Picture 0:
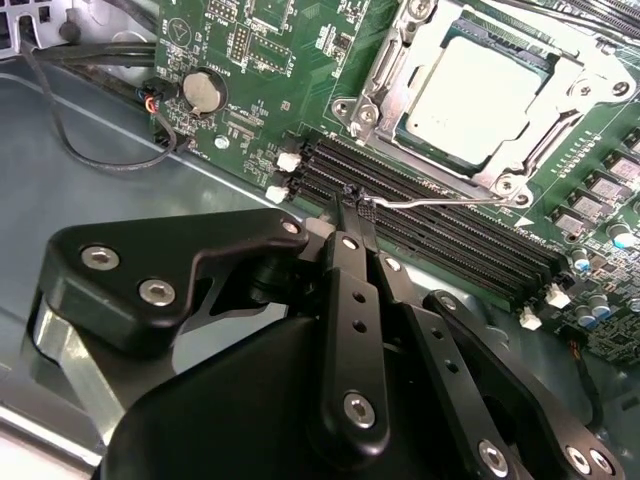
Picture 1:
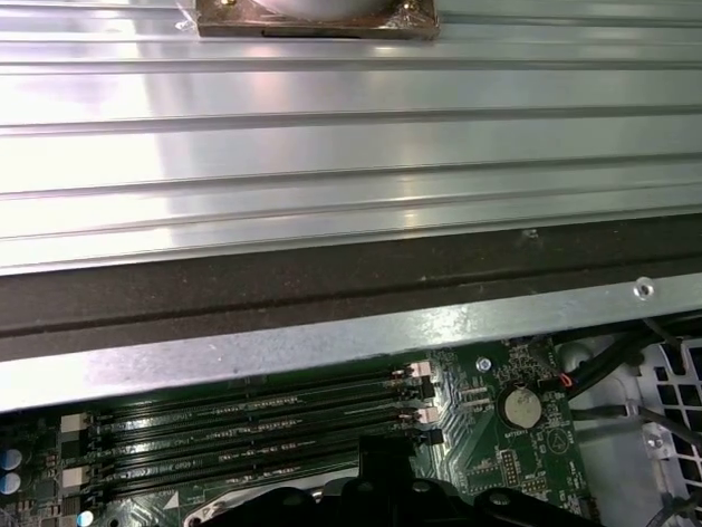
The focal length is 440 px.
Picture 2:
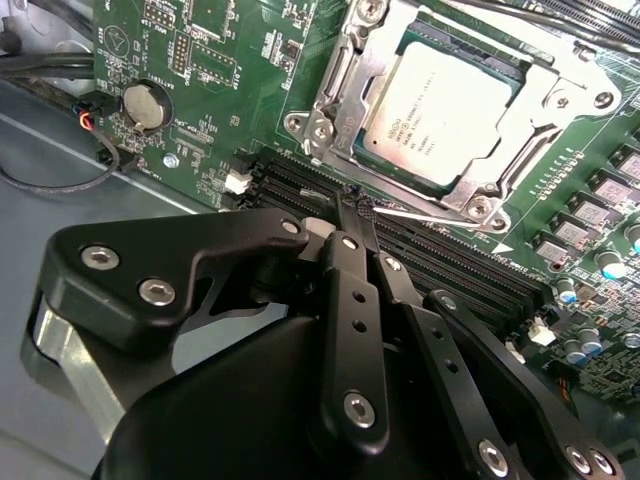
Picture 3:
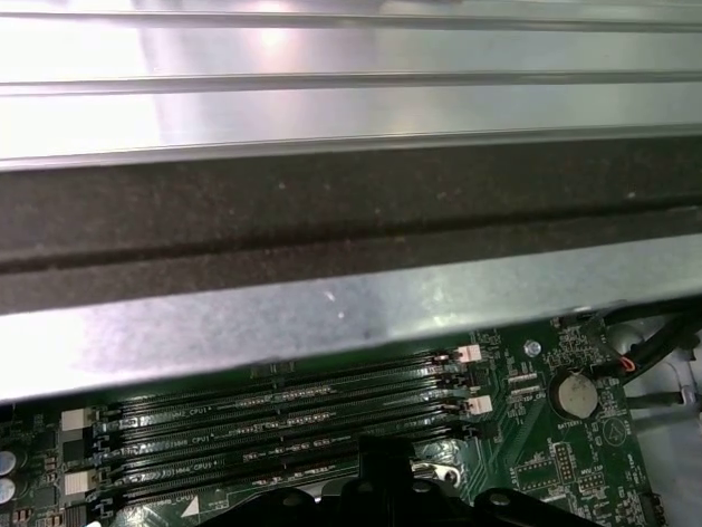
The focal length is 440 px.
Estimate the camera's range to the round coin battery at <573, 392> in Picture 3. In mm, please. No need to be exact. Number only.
198
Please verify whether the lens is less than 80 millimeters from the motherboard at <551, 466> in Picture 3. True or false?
false
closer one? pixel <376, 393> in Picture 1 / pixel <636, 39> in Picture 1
pixel <376, 393> in Picture 1
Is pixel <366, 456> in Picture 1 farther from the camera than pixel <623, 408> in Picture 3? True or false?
false
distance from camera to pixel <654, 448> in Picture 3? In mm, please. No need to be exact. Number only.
221
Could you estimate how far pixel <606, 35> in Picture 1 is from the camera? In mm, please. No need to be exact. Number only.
337
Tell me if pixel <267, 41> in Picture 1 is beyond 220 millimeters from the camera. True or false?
true
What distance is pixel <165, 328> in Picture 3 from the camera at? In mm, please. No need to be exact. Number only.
37
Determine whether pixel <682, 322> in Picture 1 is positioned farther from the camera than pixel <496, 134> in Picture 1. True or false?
false
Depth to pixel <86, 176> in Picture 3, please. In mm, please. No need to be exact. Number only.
37
